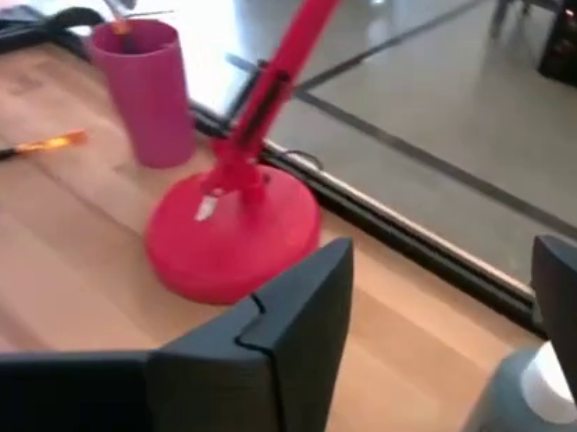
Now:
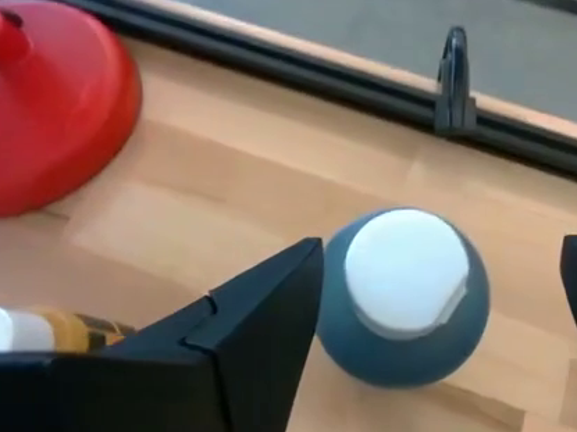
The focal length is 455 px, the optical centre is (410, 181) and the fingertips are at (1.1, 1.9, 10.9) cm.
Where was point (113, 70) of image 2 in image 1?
[313, 222]
